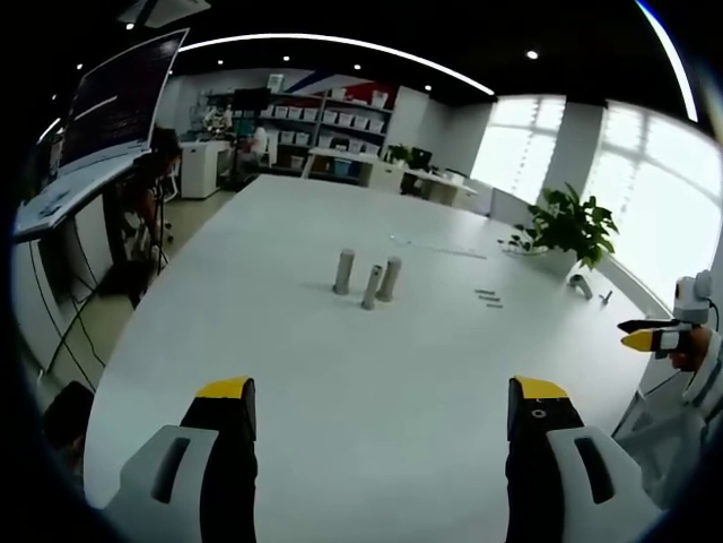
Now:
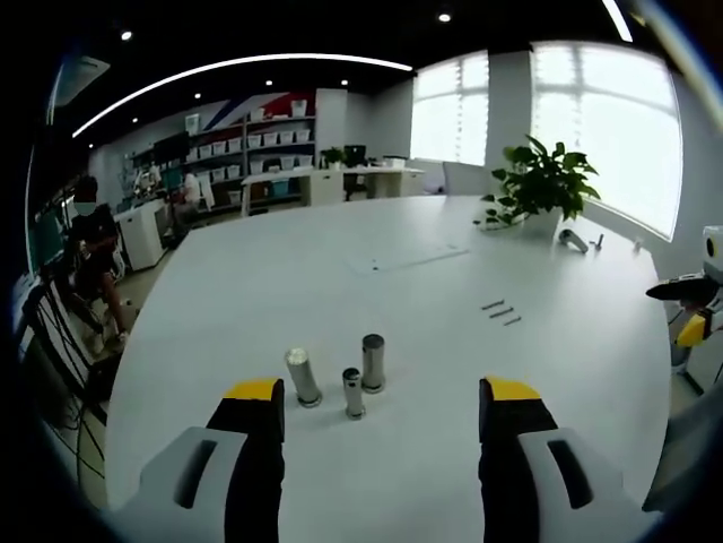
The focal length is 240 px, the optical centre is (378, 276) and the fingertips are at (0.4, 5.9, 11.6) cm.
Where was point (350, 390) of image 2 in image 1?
[373, 278]
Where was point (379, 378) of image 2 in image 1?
[388, 295]
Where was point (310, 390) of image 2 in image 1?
[344, 281]
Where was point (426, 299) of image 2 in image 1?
[438, 271]
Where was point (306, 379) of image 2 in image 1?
[348, 270]
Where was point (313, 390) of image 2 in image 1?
[346, 283]
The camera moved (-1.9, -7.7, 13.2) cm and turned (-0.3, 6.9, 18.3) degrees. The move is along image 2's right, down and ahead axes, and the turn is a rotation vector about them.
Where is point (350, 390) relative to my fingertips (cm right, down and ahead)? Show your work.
In image 1: (373, 278)
Lens distortion: too large to triangulate
Depth ≈ 17.2 cm
Right of the camera ≈ -2.1 cm
Down from the camera ≈ 8.9 cm
Offset = (right, down, depth) - fingertips = (-2.1, 8.9, 17.2) - (0.4, 5.9, 11.6) = (-2.5, 3.0, 5.6) cm
Between the fingers? no
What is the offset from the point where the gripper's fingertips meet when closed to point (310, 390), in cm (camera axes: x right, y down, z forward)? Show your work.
In image 1: (344, 281)
Lens distortion: too large to triangulate
Depth ≈ 19.4 cm
Right of the camera ≈ -6.2 cm
Down from the camera ≈ 10.3 cm
Offset = (right, down, depth) - fingertips = (-6.2, 10.3, 19.4) - (0.4, 5.9, 11.6) = (-6.6, 4.4, 7.8) cm
Between the fingers? no
